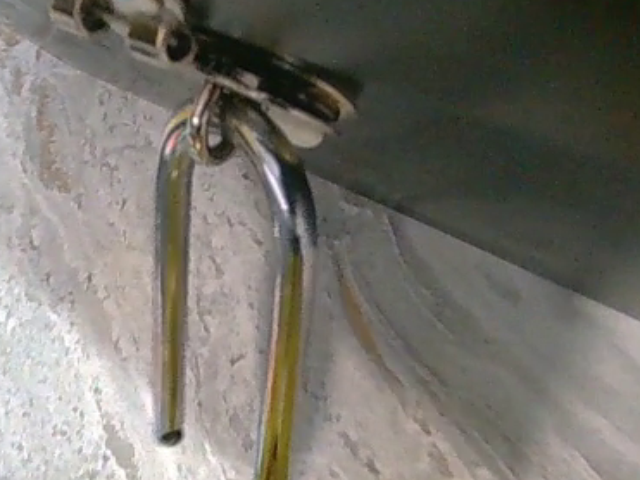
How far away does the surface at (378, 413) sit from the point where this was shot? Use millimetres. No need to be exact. The depth is 110mm.
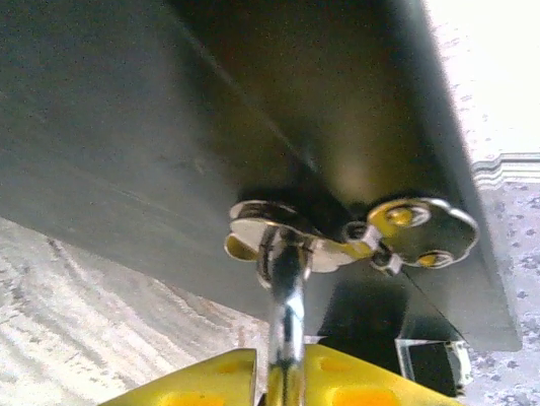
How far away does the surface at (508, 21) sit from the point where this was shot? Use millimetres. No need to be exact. The depth is 524mm.
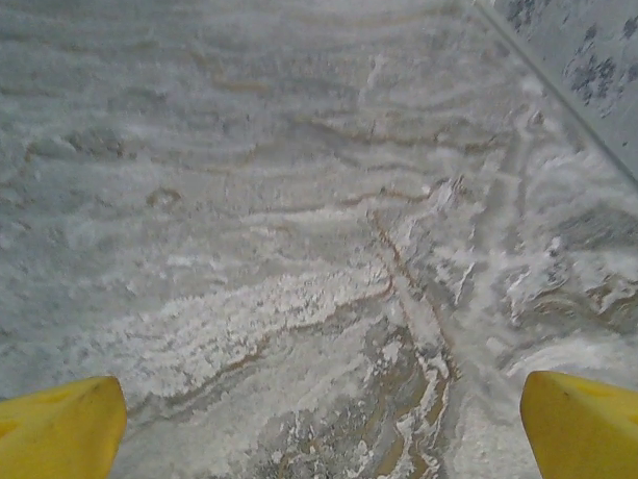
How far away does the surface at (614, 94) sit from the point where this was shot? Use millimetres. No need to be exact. The depth is 271mm.
